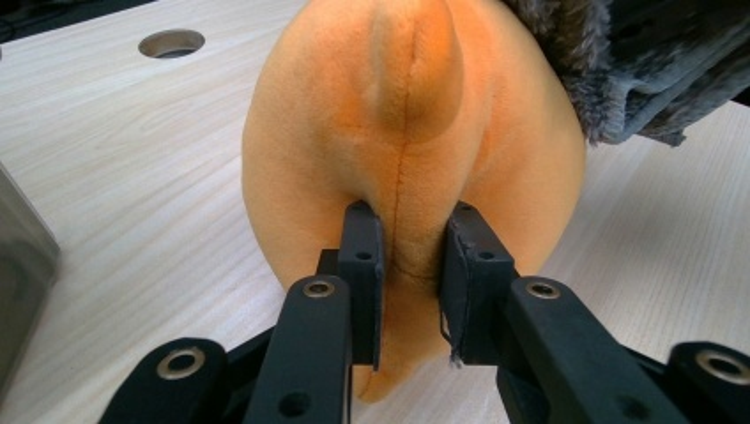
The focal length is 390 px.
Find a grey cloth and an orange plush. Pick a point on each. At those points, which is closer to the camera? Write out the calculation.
Grey cloth: at (650, 57), depth ≈ 12.4 cm
Orange plush: at (413, 115), depth ≈ 7.6 cm
Comparison: 7.6 < 12.4
Closer: orange plush
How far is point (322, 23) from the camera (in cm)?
8.1
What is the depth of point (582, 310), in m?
0.063
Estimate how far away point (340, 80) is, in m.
0.080
